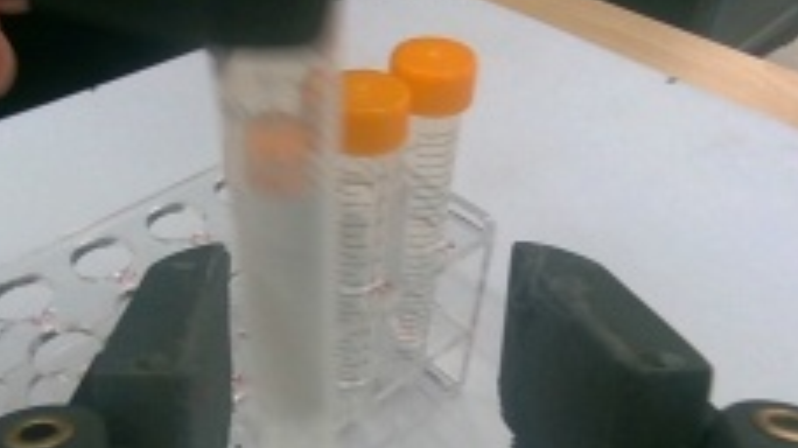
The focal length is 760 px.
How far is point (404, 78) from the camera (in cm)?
17.7
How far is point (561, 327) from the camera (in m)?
0.090
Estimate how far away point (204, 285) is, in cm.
9.6
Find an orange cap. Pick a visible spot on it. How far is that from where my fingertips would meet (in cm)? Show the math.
Where the fingertips would meet: pixel (374, 373), depth ≈ 11.2 cm
Orange cap: pixel (435, 64), depth ≈ 17.6 cm
Ahead = object depth - fingertip depth = 17.6 - 11.2 = 6.4 cm
Right of the fingertips ≈ 1.9 cm
Down from the fingertips ≈ -6.7 cm
Total distance = sqrt(ahead^2 + right^2 + down^2) = sqrt(6.4^2 + 1.9^2 + (-6.7)^2) = 9.5 cm
